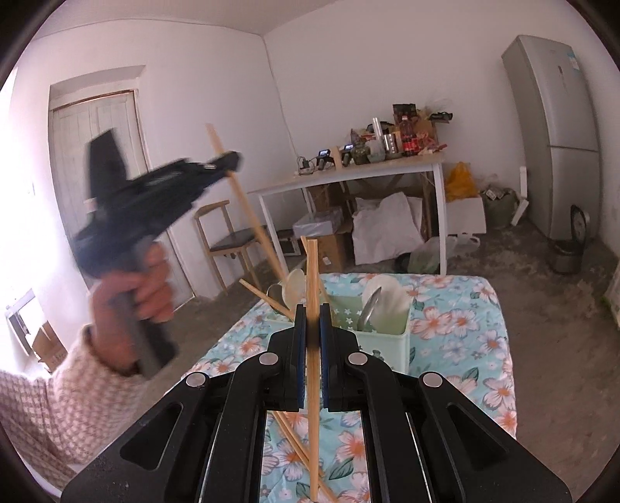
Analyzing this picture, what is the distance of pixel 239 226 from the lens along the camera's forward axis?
1927 millimetres

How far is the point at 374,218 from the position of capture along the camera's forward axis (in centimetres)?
160.1

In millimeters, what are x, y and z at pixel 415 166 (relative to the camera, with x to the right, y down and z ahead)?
(453, -410, 976)

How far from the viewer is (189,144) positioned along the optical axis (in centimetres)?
155.1

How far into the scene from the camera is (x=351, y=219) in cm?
178.1

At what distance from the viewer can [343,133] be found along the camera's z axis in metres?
2.02

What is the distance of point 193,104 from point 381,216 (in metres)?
1.77

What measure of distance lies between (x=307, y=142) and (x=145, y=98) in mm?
1624

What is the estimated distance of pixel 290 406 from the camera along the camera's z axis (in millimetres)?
70

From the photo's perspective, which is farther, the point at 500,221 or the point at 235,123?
the point at 235,123

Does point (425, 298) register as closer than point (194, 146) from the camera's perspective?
Yes

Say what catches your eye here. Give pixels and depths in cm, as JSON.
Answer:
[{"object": "green utensil basket", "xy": [388, 341], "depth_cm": 21.7}]

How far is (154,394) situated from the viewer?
89.0cm

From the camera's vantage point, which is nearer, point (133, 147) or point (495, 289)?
point (495, 289)

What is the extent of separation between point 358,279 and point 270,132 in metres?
2.16

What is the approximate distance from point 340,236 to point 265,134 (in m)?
1.33

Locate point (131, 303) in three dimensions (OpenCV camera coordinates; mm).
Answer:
(-129, 33, 127)

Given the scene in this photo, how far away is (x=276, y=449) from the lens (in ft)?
0.74
